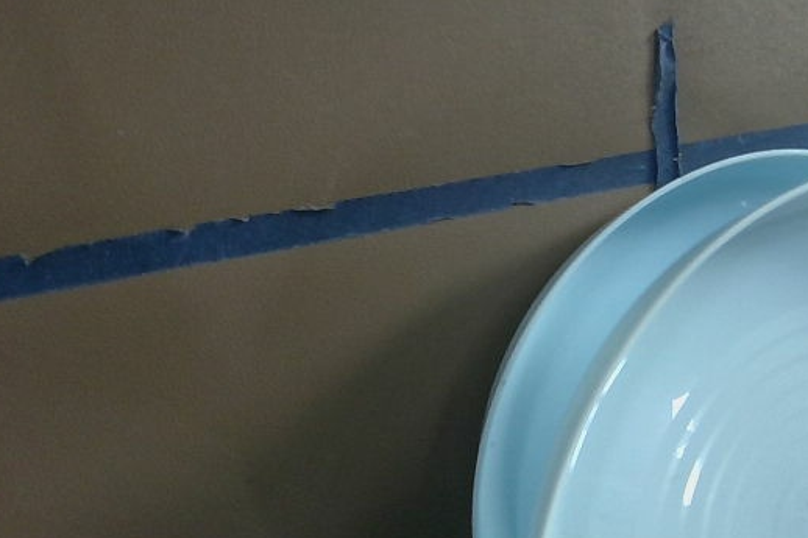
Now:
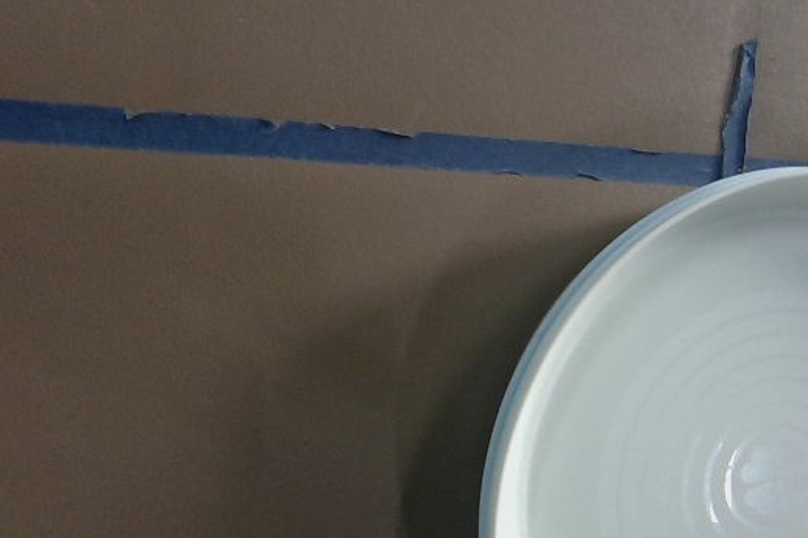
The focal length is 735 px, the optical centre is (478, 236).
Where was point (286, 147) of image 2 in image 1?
[202, 251]
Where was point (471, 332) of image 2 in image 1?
[434, 385]
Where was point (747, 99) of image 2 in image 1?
[671, 84]
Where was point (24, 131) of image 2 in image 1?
out of view
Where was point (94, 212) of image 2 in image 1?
[18, 366]
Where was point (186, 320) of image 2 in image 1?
[142, 446]
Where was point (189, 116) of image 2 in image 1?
[92, 245]
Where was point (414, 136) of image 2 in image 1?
[334, 207]
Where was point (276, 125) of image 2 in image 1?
[186, 231]
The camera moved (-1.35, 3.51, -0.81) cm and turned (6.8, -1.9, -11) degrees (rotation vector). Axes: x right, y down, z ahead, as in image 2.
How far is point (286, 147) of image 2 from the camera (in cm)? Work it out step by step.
In image 1: (202, 251)
Lens distortion: small
Without the rotation = (202, 251) rotated by (-6.8, 1.9, 11) degrees = (222, 287)
Parallax in y = 287 - 147 = 140 px
Pixels from centre = 287 - 236 = 51 px
Depth = (focal length * move down - pixels from centre * move ahead) / parallax = (735 * 3.51 - 51 * (-0.81)) / 140 = (2579.85 - (-41.31)) / 140 = 2621.16 / 140 = 18.7 cm
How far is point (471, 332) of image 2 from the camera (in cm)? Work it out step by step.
In image 1: (434, 385)
Lens distortion: small
Without the rotation = (434, 385) rotated by (-6.8, 1.9, 11) degrees = (420, 468)
Parallax in y = 468 - 332 = 136 px
Pixels from centre = 468 - 236 = 232 px
Depth = (focal length * move down - pixels from centre * move ahead) / parallax = (735 * 3.51 - 232 * (-0.81)) / 136 = (2579.85 - (-187.92)) / 136 = 2767.77 / 136 = 20.4 cm
